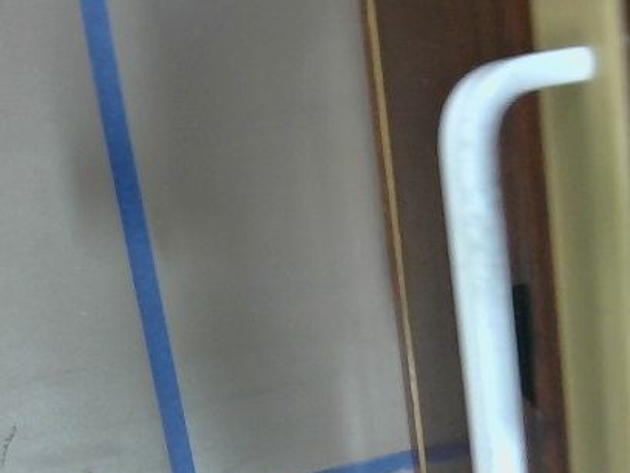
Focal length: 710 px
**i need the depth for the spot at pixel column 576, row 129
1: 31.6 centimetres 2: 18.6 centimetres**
2

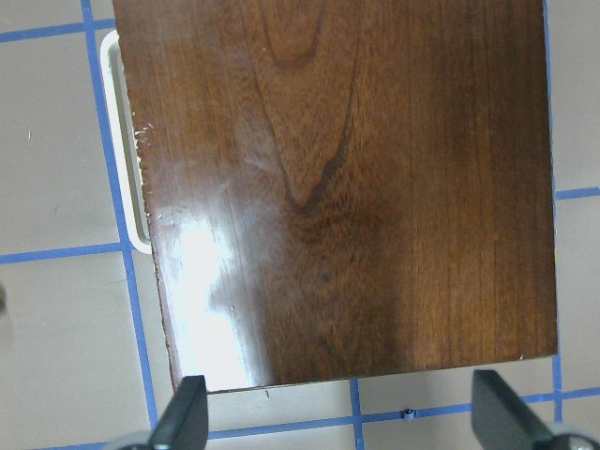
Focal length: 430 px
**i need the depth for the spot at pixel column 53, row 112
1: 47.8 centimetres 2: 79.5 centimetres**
1

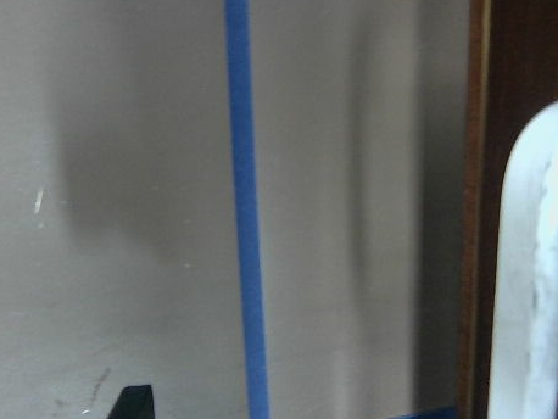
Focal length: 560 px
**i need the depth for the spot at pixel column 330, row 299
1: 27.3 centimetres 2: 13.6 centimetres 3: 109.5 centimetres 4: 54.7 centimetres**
1

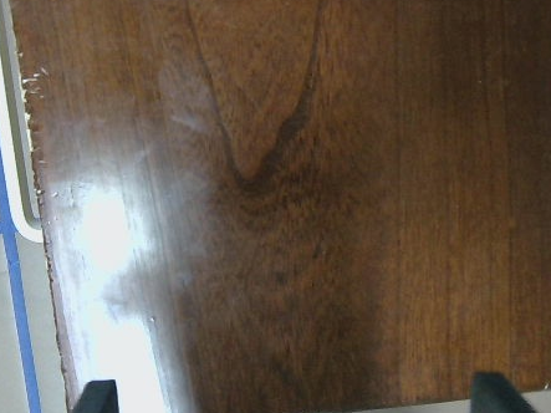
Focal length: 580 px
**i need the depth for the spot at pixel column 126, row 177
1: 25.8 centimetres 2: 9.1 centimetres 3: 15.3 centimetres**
1

